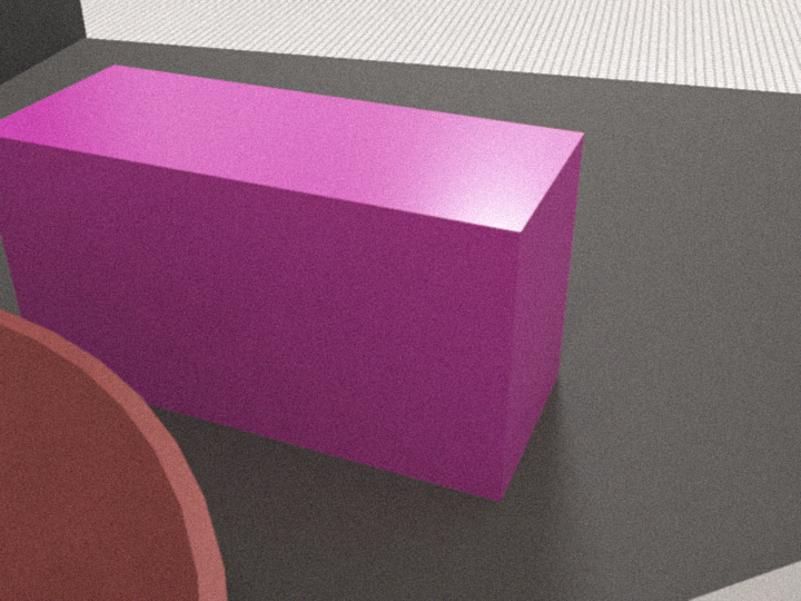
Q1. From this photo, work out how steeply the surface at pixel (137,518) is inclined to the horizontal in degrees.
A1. 59°.

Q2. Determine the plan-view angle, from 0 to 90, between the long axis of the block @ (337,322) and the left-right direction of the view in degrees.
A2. 22°.

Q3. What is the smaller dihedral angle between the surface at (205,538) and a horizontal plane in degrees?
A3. 0°.

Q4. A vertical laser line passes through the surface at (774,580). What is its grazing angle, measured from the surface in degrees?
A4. 90°.

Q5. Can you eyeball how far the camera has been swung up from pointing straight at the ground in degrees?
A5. 58°.

